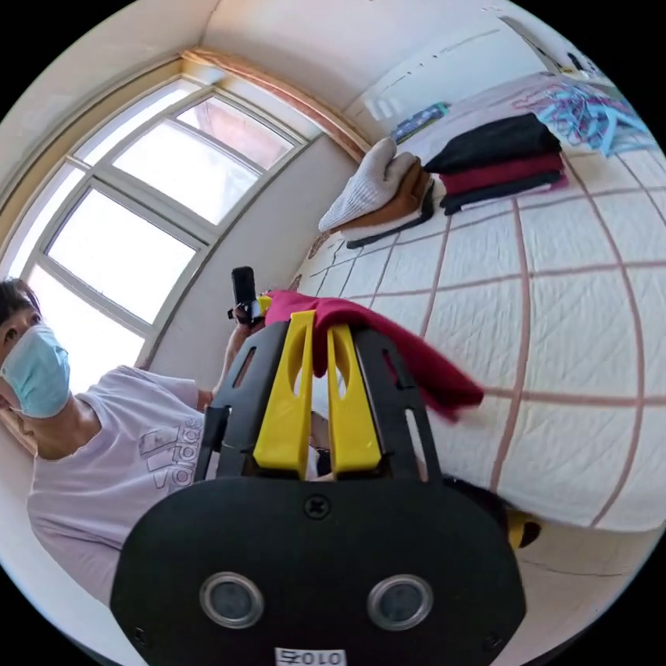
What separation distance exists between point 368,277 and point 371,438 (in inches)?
27.06

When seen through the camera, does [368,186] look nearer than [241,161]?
Yes

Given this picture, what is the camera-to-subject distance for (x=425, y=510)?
0.042m

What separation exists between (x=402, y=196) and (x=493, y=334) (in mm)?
497

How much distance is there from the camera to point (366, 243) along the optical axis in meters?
0.826

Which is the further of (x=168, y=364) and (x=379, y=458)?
(x=168, y=364)

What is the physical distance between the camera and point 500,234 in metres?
0.372

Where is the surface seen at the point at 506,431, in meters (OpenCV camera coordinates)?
(0.244, 0.134, 0.231)

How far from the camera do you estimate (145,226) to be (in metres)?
1.073

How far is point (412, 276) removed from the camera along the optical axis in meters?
0.541

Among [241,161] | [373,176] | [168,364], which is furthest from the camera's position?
[241,161]

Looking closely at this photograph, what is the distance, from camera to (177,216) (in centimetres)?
116.9

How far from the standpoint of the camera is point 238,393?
0.246 ft

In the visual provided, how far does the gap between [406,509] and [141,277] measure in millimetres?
1723

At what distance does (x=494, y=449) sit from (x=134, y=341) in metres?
1.762

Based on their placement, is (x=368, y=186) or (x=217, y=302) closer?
(x=368, y=186)

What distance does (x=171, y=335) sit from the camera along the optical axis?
1.060 metres

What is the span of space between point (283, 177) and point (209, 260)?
33.33 inches

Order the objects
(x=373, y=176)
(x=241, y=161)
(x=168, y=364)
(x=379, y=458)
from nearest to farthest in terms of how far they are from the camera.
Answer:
1. (x=379, y=458)
2. (x=373, y=176)
3. (x=168, y=364)
4. (x=241, y=161)

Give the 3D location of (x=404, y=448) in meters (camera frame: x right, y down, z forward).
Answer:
(0.023, 0.036, 0.061)

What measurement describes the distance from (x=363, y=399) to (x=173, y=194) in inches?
74.22

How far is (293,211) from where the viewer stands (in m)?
1.429

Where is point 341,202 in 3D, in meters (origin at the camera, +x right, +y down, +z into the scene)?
(0.033, -0.478, 0.723)
